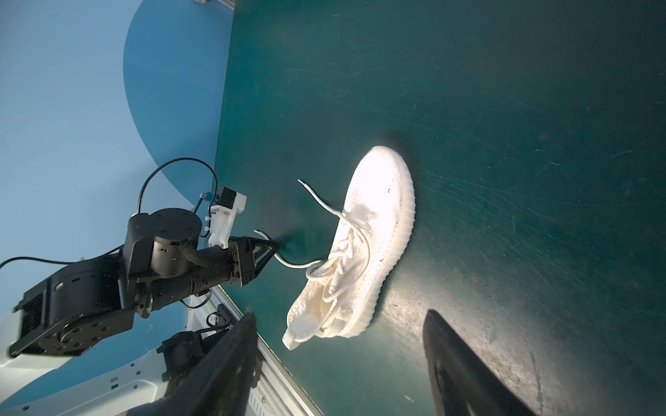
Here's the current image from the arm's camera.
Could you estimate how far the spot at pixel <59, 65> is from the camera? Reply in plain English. The estimated depth of the spot at pixel <59, 65> from the camera is 465 mm.
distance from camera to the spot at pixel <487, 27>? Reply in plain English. The depth of the spot at pixel <487, 27> is 237 mm.
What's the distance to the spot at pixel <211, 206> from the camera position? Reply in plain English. The distance between the lens and the spot at pixel <211, 206> is 384 mm.
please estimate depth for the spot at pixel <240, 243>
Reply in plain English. From the viewpoint of this photo, the spot at pixel <240, 243> is 360 mm away.
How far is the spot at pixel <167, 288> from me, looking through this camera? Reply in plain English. Seen from the camera, the spot at pixel <167, 288> lies at a depth of 290 mm.
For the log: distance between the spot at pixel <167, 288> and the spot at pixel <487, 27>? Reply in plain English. Between the spot at pixel <167, 288> and the spot at pixel <487, 27>, the distance is 456 mm.
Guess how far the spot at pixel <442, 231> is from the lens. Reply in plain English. Judging by eye, the spot at pixel <442, 231> is 259 mm from the camera.
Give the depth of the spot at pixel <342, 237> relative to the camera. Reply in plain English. The depth of the spot at pixel <342, 237> is 288 mm.
